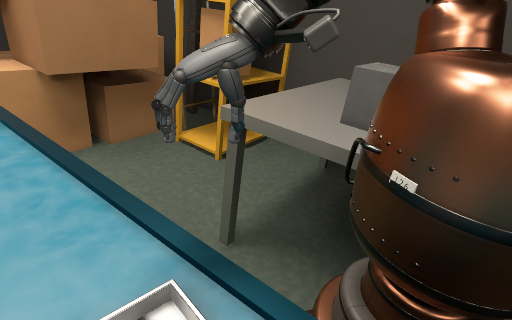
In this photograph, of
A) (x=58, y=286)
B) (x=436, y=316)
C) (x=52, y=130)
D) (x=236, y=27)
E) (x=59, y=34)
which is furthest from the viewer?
(x=52, y=130)

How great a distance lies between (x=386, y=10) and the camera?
2274 millimetres

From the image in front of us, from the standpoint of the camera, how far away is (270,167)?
8.258ft

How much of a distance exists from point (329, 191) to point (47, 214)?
205.5 cm

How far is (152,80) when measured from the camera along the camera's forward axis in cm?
268.0

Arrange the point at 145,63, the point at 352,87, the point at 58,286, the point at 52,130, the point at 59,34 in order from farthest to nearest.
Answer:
the point at 145,63 → the point at 52,130 → the point at 59,34 → the point at 352,87 → the point at 58,286

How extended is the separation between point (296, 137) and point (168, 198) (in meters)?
1.16

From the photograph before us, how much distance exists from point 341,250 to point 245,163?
1.13 meters

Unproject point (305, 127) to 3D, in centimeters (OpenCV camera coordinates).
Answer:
(19.7, -12.9, 116.5)

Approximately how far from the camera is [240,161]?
1413 millimetres

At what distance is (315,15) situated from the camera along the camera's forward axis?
8.522 feet

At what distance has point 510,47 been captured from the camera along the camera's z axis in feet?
6.33

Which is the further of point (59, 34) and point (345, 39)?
point (345, 39)

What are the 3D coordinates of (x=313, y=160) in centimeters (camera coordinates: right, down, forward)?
(54.1, 0.5, 275.2)

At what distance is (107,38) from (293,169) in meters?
1.74

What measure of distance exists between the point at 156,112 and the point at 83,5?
2.08 metres

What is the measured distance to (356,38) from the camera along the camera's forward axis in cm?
245.9

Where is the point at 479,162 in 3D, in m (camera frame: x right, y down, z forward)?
(0.276, 0.003, 0.362)

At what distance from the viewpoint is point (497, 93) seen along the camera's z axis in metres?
0.35

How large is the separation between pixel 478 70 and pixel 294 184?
195.8cm

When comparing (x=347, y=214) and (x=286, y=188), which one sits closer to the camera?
(x=347, y=214)

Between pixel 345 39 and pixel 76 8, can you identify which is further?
pixel 345 39

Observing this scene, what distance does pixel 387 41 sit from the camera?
2.33 m
